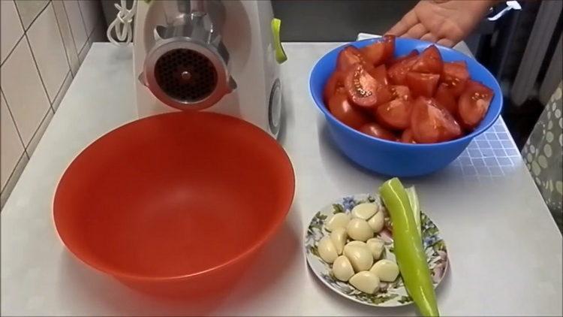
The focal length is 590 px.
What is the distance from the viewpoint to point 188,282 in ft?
1.64

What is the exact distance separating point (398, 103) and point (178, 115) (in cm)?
24

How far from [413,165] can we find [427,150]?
32mm

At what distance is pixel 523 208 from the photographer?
25.6 inches

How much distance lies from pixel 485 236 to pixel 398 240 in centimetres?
11

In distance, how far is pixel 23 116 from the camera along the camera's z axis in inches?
25.6

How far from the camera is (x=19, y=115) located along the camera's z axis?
2.10ft

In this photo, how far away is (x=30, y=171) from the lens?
0.67m

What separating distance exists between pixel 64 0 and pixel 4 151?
0.28 metres

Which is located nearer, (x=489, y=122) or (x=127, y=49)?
(x=489, y=122)

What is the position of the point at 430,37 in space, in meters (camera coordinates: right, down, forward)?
(0.21, -0.17, 0.83)

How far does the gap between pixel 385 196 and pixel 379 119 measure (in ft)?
0.30

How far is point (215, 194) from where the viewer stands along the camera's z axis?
2.19 ft

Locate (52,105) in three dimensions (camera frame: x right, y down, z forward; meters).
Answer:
(-0.29, -0.07, 0.74)

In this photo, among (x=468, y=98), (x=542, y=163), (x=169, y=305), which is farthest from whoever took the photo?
(x=542, y=163)

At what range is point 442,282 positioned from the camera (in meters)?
0.57

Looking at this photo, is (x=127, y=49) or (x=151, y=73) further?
(x=127, y=49)

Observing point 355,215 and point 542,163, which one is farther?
point 542,163

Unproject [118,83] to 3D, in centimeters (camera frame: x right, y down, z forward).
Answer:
(-23, -11, 82)

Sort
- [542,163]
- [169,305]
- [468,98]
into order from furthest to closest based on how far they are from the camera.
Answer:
1. [542,163]
2. [468,98]
3. [169,305]

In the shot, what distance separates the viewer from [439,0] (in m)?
0.89

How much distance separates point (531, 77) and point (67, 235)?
1.16m

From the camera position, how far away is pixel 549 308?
545mm
